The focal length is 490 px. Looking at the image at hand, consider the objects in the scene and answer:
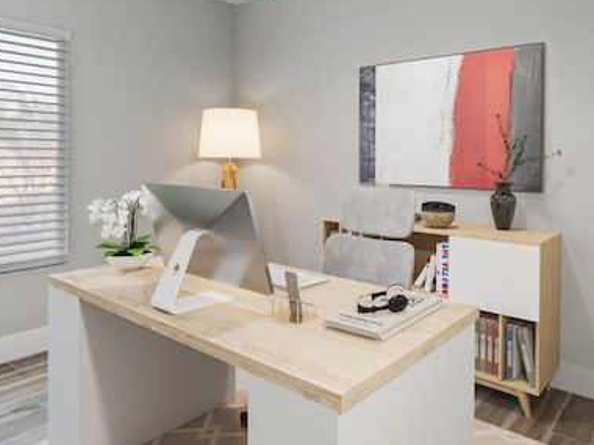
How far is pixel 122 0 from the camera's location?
335 centimetres

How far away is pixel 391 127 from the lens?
128 inches

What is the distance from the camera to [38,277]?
3069mm

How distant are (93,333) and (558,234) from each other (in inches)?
92.3

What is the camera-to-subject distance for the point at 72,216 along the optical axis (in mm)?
3197

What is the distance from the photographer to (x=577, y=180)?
2635mm

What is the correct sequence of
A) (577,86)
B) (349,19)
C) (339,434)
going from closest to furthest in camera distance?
(339,434) < (577,86) < (349,19)

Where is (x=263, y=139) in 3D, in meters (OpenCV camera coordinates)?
(-0.29, -0.71, 4.08)

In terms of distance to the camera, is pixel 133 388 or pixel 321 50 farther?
pixel 321 50

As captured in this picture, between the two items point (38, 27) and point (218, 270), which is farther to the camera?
point (38, 27)

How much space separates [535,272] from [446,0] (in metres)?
1.72

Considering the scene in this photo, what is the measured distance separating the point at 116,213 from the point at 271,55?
241 centimetres

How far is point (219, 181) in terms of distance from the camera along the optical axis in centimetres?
424

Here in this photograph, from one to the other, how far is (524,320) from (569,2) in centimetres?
168

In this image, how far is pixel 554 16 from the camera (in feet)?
8.61

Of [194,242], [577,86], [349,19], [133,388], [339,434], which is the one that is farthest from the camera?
[349,19]

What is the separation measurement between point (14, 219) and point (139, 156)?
3.19 feet

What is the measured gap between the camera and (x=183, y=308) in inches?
62.2

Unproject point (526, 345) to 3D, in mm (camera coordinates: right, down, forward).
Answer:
(1124, 604, 2487)

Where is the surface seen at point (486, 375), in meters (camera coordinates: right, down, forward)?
(0.98, 0.79, 2.61)

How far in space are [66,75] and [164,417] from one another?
2.23m

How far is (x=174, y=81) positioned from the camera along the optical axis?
12.3ft
